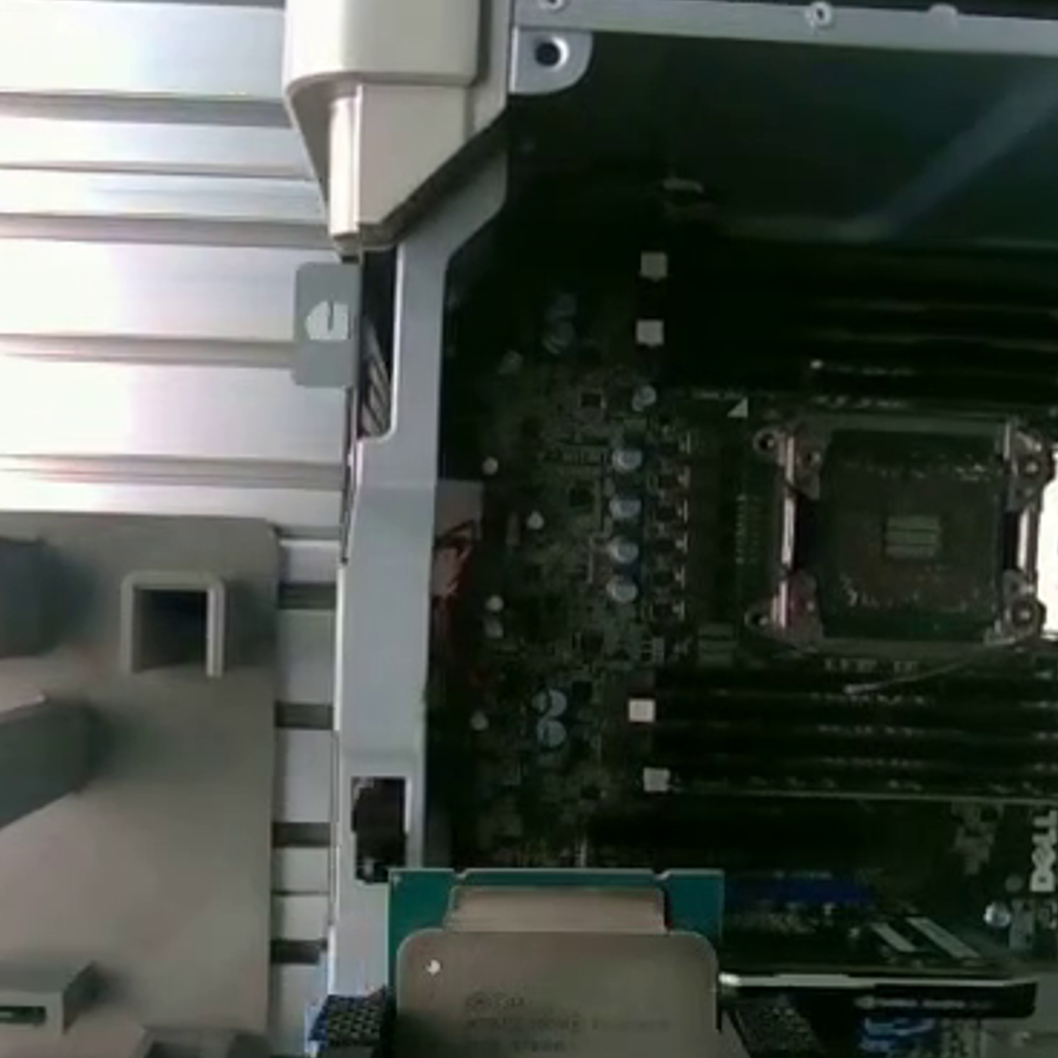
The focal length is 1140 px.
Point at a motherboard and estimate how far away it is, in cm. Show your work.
Position in the image: (881, 585)
Edges: (847, 1043), (912, 258)
Size in pixels = √((912 − 847)² + (1043 − 258)²) = 788 px
Physical size ≈ 25.2 cm
Distance from the camera = focal length × physical size / size in pixels = 1140 × 25.2 / 788 = 36.5 cm
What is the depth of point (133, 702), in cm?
37.1
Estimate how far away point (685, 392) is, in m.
0.36
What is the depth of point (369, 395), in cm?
22.6
